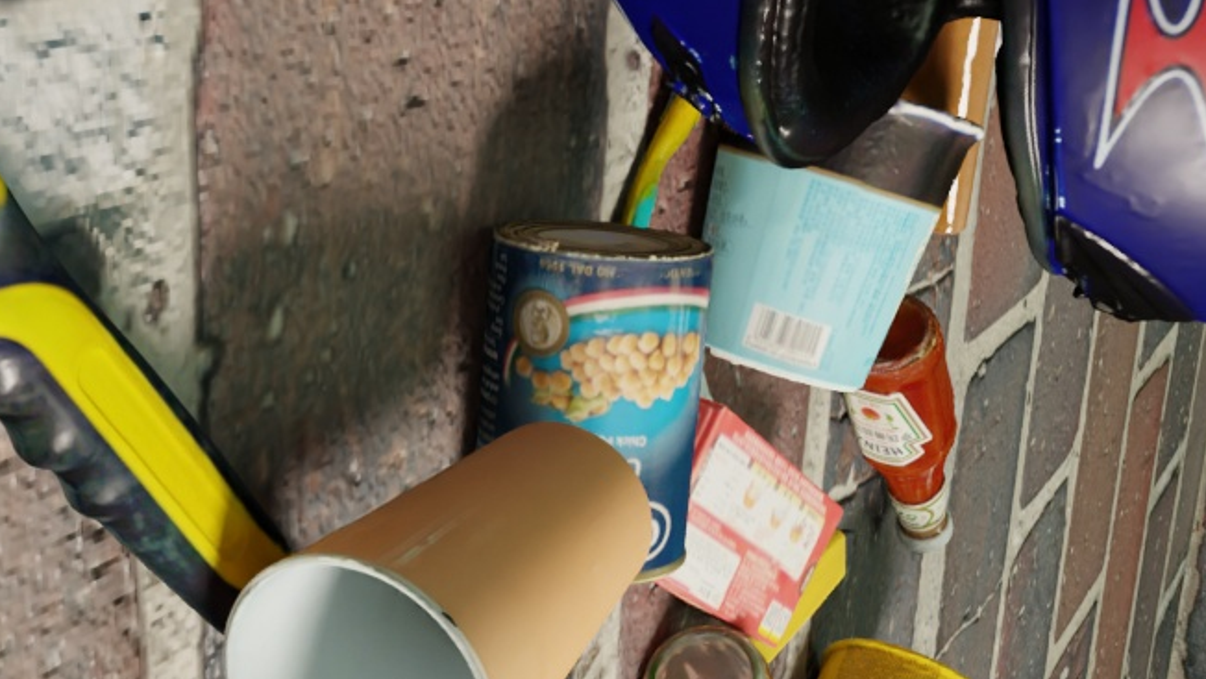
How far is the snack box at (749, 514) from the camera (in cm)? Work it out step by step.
Opposite edges: (696, 425), (840, 517)
Actual span ≈ 7.6 cm
Span in the image = √((840 - 696)² + (517 - 425)²) = 171 px
Focal length ≈ 1700 px
Depth = focal length · actual span / span in the image = 1700 · 7.6 / 171 = 75.6 cm
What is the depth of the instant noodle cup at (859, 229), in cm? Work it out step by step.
Opposite edges: (859, 136), (859, 390)
Actual span ≈ 10.6 cm
Span in the image = 390 - 136 = 254 px
Depth = focal length · actual span / span in the image = 1700 · 10.6 / 254 = 70.9 cm
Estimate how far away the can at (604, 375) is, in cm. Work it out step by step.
Opposite edges: (677, 234), (640, 582)
Actual span ≈ 11.7 cm
Span in the image = √((677 - 640)² + (582 - 234)²) = 350 px
Depth = focal length · actual span / span in the image = 1700 · 11.7 / 350 = 56.8 cm
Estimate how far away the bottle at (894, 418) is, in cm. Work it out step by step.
Opposite edges: (903, 300), (941, 538)
Actual span ≈ 13.7 cm
Span in the image = √((941 - 903)² + (538 - 300)²) = 241 px
Depth = focal length · actual span / span in the image = 1700 · 13.7 / 241 = 96.6 cm
